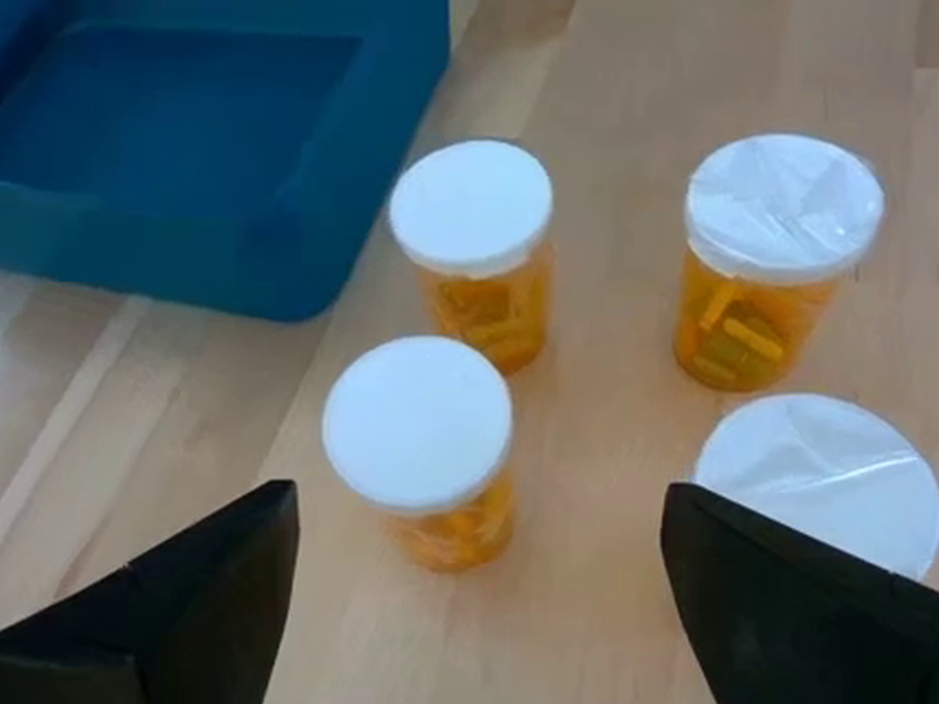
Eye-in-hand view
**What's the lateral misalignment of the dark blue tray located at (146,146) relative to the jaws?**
Roughly 14.1 cm left for the dark blue tray located at (146,146).

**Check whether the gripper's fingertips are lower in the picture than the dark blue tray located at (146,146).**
Yes.

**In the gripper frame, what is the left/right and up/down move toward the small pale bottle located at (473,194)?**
To center the small pale bottle located at (473,194) on the tool axis, the gripper moves 0.6 cm right and 4.2 cm up.

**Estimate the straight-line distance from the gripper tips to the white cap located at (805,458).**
About 7.9 cm.

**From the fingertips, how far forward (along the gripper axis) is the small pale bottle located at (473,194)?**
Roughly 11.1 cm.

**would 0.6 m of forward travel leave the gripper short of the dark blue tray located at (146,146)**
No.

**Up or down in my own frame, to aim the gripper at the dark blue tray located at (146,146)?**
In gripper coordinates, the vertical direction toward the dark blue tray located at (146,146) is up.

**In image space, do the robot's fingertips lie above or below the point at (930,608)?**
In the photo, the robot's fingertips are above the point at (930,608).

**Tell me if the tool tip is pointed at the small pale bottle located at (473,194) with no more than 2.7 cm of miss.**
No.

